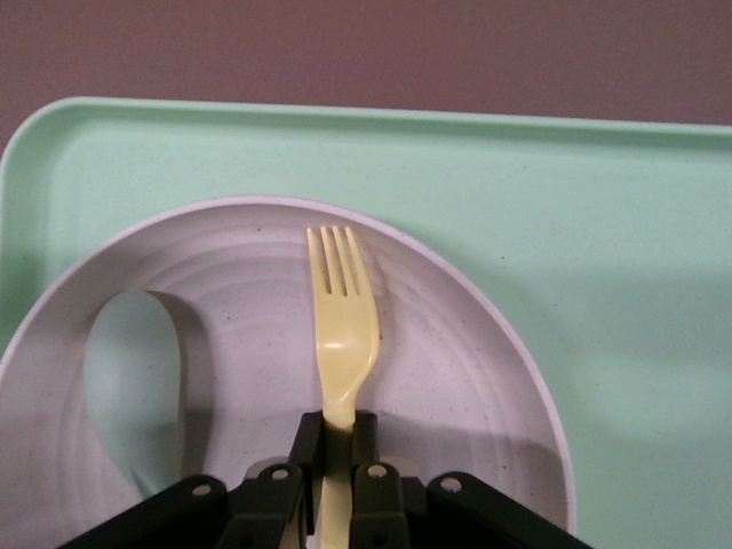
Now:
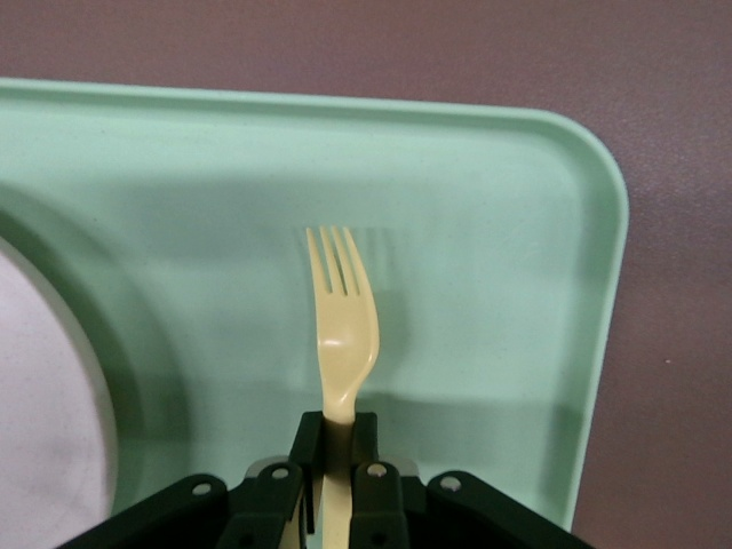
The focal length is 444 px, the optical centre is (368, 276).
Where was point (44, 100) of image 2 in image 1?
[474, 137]
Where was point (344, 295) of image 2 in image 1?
moved
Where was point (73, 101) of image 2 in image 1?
[507, 138]
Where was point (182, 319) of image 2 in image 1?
[601, 364]
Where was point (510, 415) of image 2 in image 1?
out of view
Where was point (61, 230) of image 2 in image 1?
[468, 268]
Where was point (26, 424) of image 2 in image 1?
hidden
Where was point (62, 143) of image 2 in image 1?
[480, 180]
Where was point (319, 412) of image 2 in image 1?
on the gripper
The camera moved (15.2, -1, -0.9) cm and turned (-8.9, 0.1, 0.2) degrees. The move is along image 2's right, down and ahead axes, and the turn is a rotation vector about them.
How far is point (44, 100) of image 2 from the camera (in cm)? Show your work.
Match in image 1: (474, 137)
Lens distortion: small
Corrected for the turn = (474, 137) rotated by (8.9, -0.1, -0.2) degrees = (479, 56)
Shift in x = 479 − 44 = 435 px
Pixels from centre = 479 − 368 = 111 px
Depth = (focal length × move right − pixels from centre × move ahead) / shift = (444 × 15.2 − 111 × (-0.9)) / 435 = (6748.8 − (-99.9)) / 435 = 6848.7 / 435 = 15.7 cm
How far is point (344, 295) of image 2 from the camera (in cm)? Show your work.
Match in image 1: it moved, so can't triangulate
Estimated depth ≈ 14.5 cm
